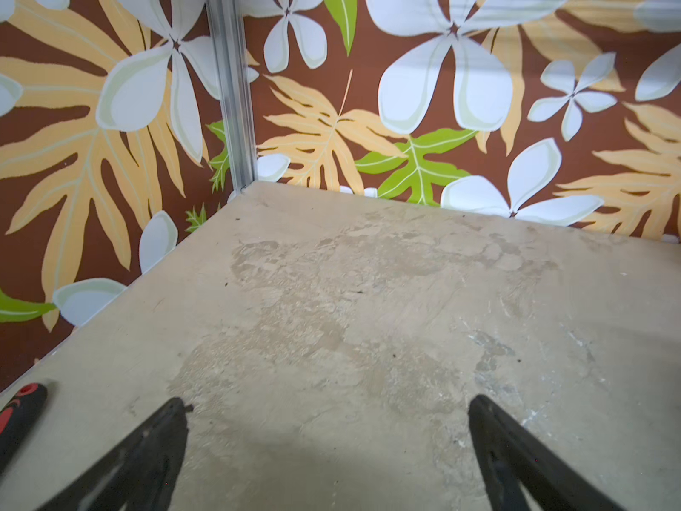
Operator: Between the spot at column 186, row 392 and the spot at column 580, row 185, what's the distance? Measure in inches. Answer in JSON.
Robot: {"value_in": 22.4}
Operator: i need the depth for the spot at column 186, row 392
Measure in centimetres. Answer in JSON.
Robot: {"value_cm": 20.9}
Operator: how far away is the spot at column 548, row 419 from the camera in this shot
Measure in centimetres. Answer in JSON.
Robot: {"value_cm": 21.2}
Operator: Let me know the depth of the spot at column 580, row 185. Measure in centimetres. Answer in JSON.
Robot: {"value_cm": 44.6}
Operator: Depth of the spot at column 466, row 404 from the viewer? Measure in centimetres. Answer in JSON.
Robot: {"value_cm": 21.6}
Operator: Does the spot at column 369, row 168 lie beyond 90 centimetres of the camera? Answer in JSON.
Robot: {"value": false}
